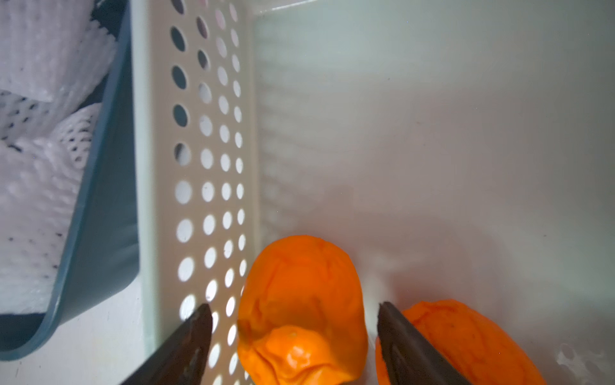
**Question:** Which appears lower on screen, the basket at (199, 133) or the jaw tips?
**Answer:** The jaw tips

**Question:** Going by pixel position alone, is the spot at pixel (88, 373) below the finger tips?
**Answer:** Yes

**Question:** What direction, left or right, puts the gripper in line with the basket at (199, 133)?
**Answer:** Left

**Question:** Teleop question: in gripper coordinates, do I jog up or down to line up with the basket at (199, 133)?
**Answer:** Up

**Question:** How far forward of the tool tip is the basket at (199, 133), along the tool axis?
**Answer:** 4.2 centimetres

